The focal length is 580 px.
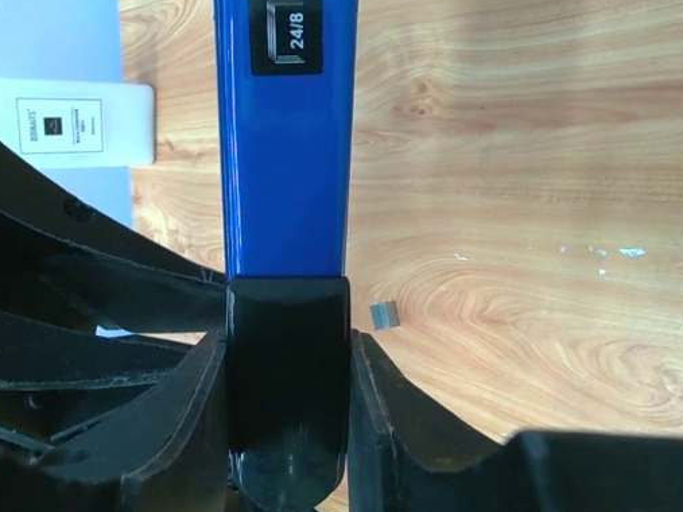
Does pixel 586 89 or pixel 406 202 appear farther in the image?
pixel 406 202

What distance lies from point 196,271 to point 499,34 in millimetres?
171

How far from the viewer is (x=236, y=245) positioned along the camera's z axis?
0.385ft

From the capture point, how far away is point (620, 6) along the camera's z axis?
220mm

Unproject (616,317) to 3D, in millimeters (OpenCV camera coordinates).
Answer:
(105, 24, 233)

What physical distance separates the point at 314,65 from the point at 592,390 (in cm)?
19.3

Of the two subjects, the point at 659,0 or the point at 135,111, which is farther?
the point at 135,111

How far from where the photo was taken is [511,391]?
0.272m

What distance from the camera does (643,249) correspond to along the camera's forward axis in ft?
0.731

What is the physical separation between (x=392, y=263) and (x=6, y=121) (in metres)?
0.349

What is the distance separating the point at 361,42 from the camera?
1.054ft

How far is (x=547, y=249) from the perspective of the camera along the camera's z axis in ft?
0.824

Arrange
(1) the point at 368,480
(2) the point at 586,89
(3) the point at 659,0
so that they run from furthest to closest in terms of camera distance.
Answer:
1. (2) the point at 586,89
2. (3) the point at 659,0
3. (1) the point at 368,480

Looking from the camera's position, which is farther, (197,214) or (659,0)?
(197,214)

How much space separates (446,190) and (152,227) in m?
0.378

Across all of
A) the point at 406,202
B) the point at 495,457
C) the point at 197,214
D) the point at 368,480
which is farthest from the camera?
the point at 197,214

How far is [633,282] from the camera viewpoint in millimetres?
226

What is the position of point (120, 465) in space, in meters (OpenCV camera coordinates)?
(-0.026, 0.025, 0.066)

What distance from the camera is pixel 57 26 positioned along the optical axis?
593 millimetres

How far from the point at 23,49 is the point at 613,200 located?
58.7 centimetres

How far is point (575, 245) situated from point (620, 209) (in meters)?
0.022

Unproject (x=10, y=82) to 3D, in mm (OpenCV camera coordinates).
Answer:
(-269, -141, 448)

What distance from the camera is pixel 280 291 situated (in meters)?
0.119
